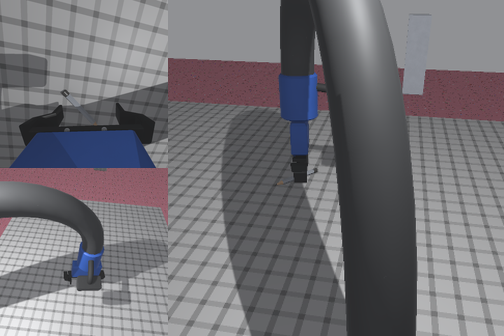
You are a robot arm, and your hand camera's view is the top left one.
> Along the approach axis, how far is the pencil at (78, 107) ahead of the jaws, in cm? Number only.
1.1
> Is the target, the pencil at (78, 107), left or right of where the fingers are?
left
